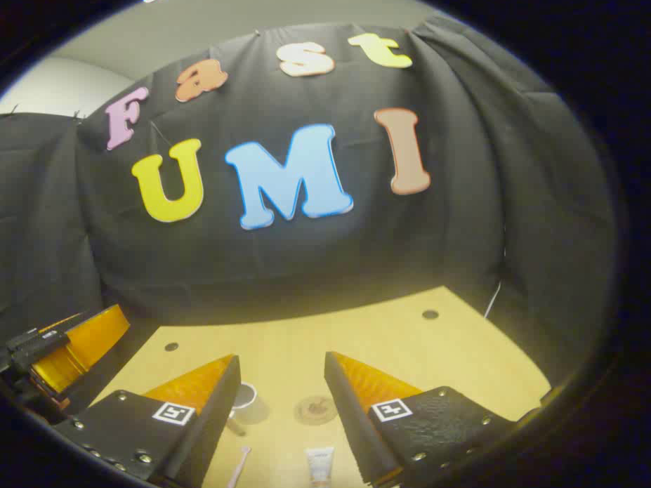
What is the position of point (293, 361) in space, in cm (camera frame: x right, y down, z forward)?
(-6.7, 32.9, 48.5)

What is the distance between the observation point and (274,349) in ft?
1.773

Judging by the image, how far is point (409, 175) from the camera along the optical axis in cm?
66.2

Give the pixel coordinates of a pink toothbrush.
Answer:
[238,469]

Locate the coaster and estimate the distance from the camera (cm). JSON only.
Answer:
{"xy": [316, 409], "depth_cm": 31.9}

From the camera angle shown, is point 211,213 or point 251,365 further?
point 211,213

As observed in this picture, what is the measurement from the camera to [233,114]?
0.584 meters

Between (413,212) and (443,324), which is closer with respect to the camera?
(443,324)

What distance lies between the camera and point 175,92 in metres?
0.528

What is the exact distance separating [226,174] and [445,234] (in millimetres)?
759

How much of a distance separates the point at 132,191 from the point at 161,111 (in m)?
0.382

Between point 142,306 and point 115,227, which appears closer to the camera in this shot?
point 115,227

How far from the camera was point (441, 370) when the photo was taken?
0.370 m

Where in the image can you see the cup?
(245, 395)

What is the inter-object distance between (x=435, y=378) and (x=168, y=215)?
936mm

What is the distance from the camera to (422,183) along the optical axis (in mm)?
671

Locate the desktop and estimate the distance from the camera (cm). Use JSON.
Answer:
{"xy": [394, 343], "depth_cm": 50.3}

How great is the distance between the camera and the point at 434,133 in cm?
63.1

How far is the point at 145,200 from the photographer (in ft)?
1.993

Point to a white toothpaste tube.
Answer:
(319, 468)

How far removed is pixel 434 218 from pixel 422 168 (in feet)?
0.625

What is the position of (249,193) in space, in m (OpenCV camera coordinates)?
(-0.229, -0.180, 0.651)
